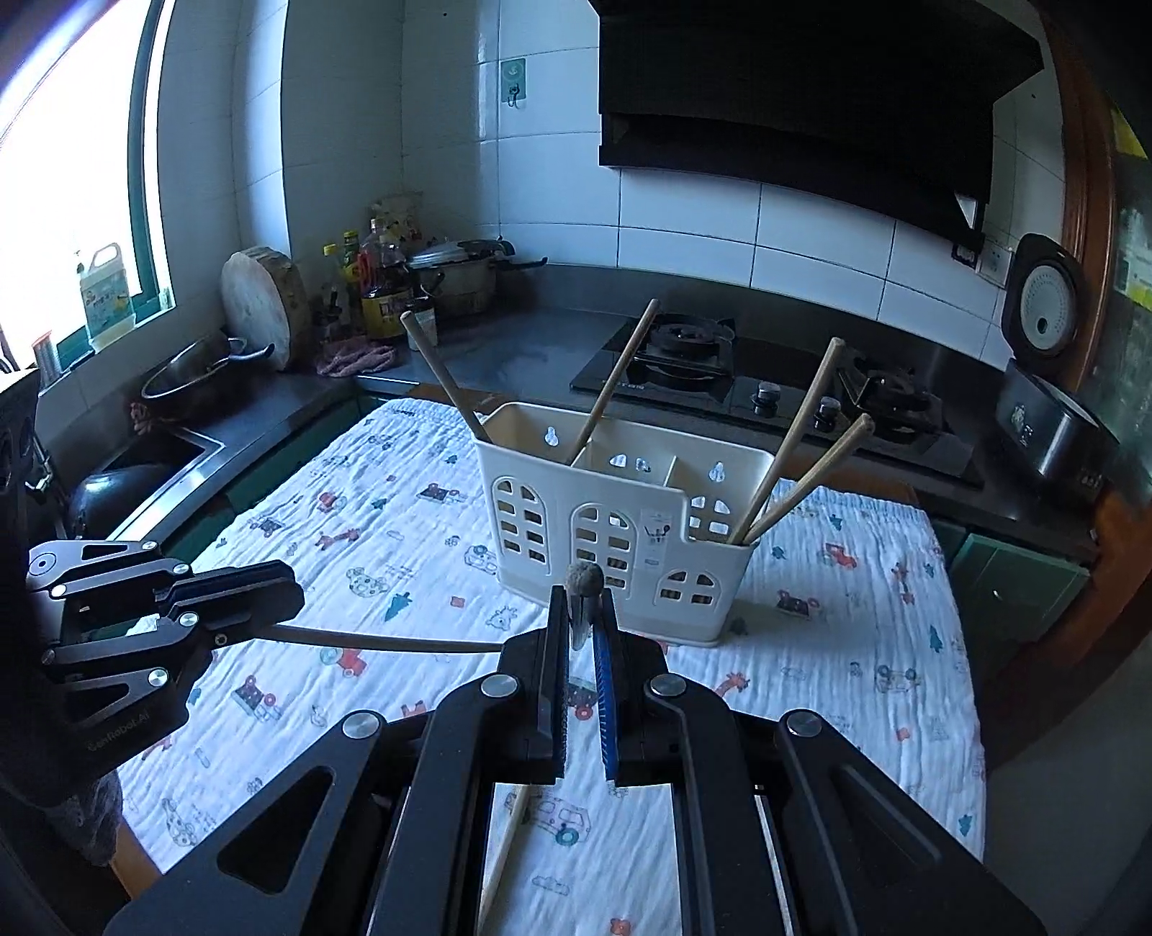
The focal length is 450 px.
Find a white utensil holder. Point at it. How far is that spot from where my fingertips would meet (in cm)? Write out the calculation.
Where the fingertips would meet: at (578, 612), depth ≈ 12.9 cm
White utensil holder: at (646, 505), depth ≈ 25.3 cm
Ahead = object depth − fingertip depth = 25.3 − 12.9 = 12.4 cm
Right of the fingertips ≈ 4.0 cm
Down from the fingertips ≈ -2.8 cm
Distance = √(ahead² + right² + down²) = √(12.4² + 4.0² + (-2.8)²) = 13.3 cm
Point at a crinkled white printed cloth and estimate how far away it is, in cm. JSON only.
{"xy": [842, 622], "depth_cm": 32.6}
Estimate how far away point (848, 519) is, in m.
0.433
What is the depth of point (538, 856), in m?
0.193
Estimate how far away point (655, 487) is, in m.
0.243
